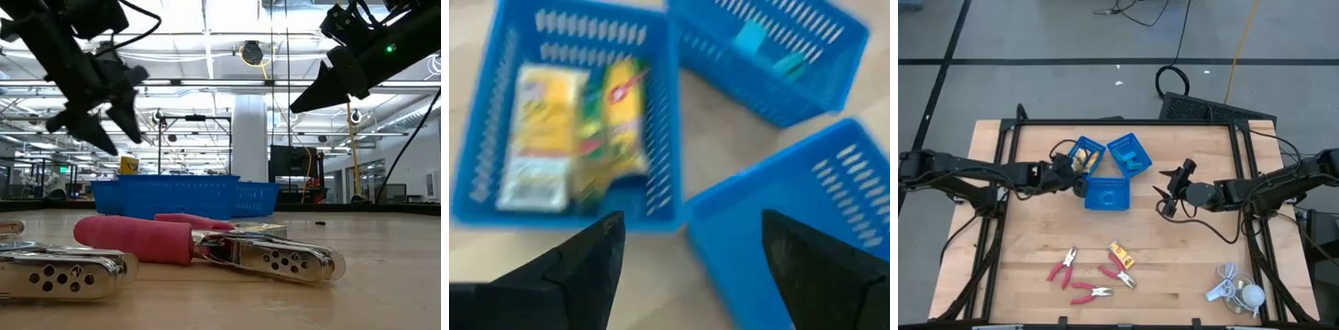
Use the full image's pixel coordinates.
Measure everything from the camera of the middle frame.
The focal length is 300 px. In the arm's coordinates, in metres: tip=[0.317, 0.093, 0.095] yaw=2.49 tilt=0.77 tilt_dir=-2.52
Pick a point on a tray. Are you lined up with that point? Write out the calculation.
Tray: at (488, 138)
Going straight down, the gripper lands at: (636, 252)
Offset right in the picture ≈ -0.095 m
Offset up in the picture ≈ 0.056 m
Picture right, in the arm's axes = (cos(yaw), sin(yaw)) = (cos(2.49), sin(2.49)) = (-0.795, 0.606)
Picture up, in the arm's axes = (-sin(yaw), cos(yaw)) = (-0.606, -0.795)
Move = offset right × picture right + offset up × picture up = -0.095 × (-0.795, 0.606) + 0.056 × (-0.606, -0.795) = (0.042, -0.102) m
Target = tip + move = (0.317, 0.093) + (0.042, -0.102) = (0.359, -0.009) m
Distance to move = √(0.042² + (-0.102)²) = 0.110 m
Lined up (within 0.02 m)? 0.110 ≥ 0.02, so no
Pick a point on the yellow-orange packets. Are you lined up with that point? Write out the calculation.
Yellow-orange packets: at (569, 129)
Going straight down, the gripper lands at: (636, 252)
Offset right in the picture ≈ -0.052 m
Offset up in the picture ≈ 0.072 m
Picture right, in the arm's axes = (cos(yaw), sin(yaw)) = (cos(2.49), sin(2.49)) = (-0.795, 0.606)
Picture up, in the arm's axes = (-sin(yaw), cos(yaw)) = (-0.606, -0.795)
Move = offset right × picture right + offset up × picture up = -0.052 × (-0.795, 0.606) + 0.072 × (-0.606, -0.795) = (-0.002, -0.089) m
Target = tip + move = (0.317, 0.093) + (-0.002, -0.089) = (0.315, 0.004) m
Distance to move = √((-0.002)² + (-0.089)²) = 0.089 m
Lined up (within 0.02 m)? 0.089 ≥ 0.02, so no
